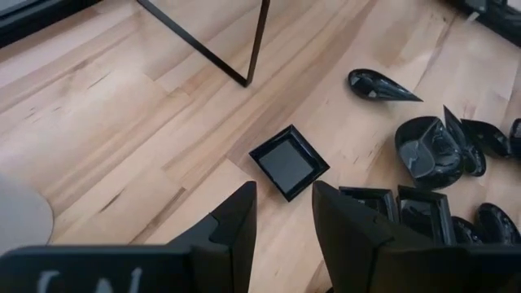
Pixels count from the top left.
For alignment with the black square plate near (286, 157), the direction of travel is right.
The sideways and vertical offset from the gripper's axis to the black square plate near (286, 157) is 1.5cm to the right and 4.8cm down.
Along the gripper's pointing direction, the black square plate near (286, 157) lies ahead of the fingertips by 16.2cm.
